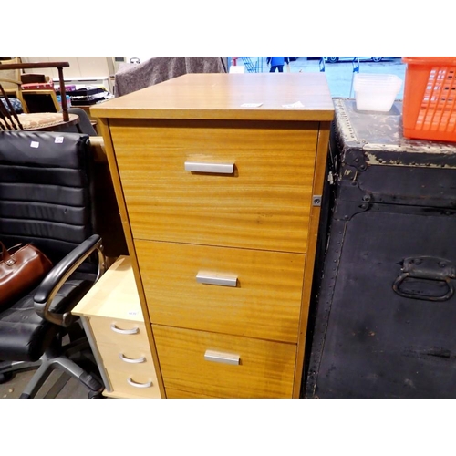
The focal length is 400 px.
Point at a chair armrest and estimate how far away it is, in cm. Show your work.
Pixel: (63, 276)
Opposite edges: (39, 316), (98, 234)
Span in the image = sqrt((98 - 39)^2 + (316 - 234)^2) = 101 px
Physical span: about 28.6 cm
Distance = focal length * physical span / span in the image = 400 * 28.6 / 101 = 113.3 cm
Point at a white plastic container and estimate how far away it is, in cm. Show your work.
Pixel: (376, 91)
Opposite edges: (355, 94), (400, 87)
Span in the image = sqrt((400 - 355)^2 + (94 - 87)^2) = 46 px
Physical span: about 11.5 cm
Distance = focal length * physical span / span in the image = 400 * 11.5 / 46 = 100.0 cm
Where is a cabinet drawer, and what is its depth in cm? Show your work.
Pixel: (212, 192)
Opposite edges: (119, 171), (311, 191)
Span in the image = sqrt((311 - 119)^2 + (191 - 171)^2) = 193 px
Physical span: about 40.4 cm
Distance = focal length * physical span / span in the image = 400 * 40.4 / 193 = 83.7 cm
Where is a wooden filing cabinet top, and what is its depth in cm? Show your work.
Pixel: (229, 98)
Opposite edges: (90, 109), (329, 95)
Span in the image = sqrt((329 - 90)^2 + (109 - 95)^2) = 239 px
Physical span: about 50.6 cm
Distance = focal length * physical span / span in the image = 400 * 50.6 / 239 = 84.7 cm
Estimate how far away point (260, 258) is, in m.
0.92
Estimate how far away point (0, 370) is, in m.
1.46
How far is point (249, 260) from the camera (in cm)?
92.7
